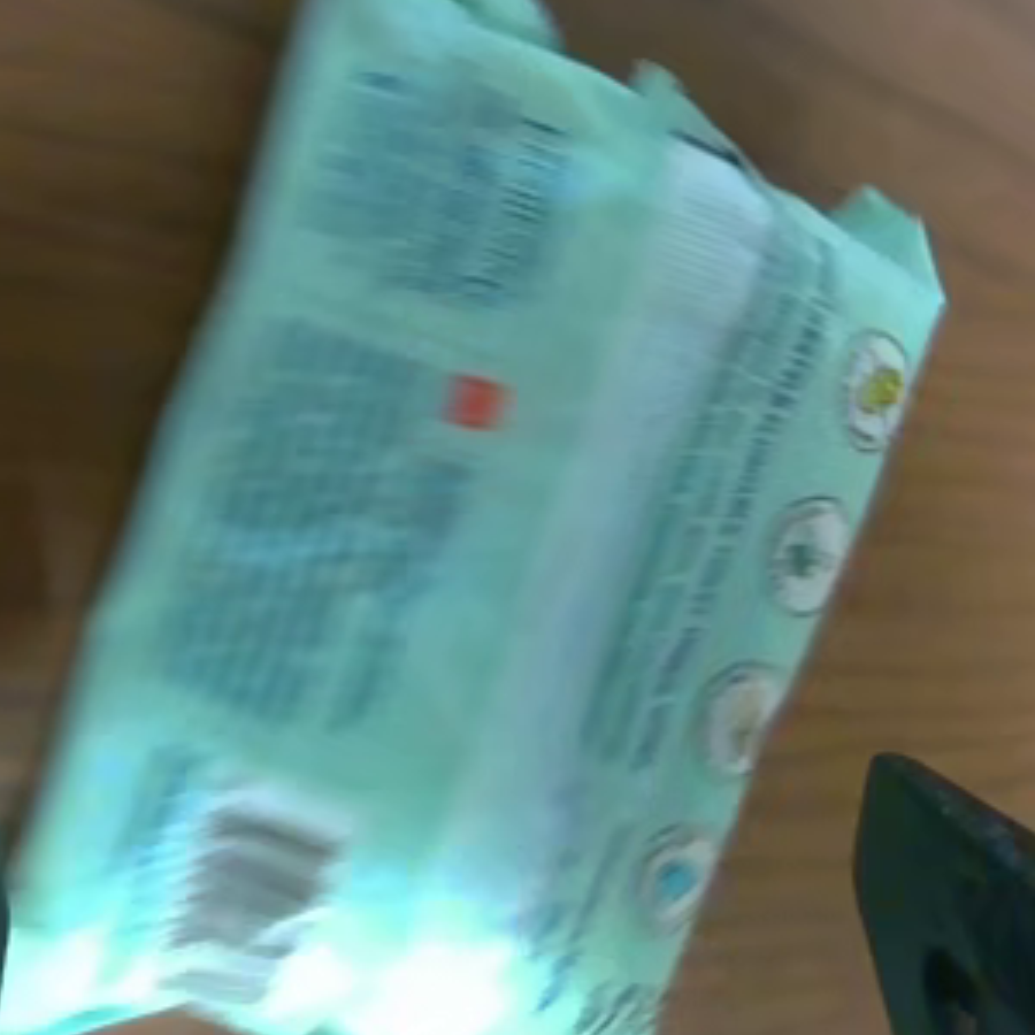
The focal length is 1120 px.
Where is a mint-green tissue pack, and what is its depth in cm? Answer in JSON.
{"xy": [512, 508], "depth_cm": 11.4}
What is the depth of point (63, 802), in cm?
12.0
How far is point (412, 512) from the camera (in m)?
0.11
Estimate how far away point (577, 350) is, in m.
0.11
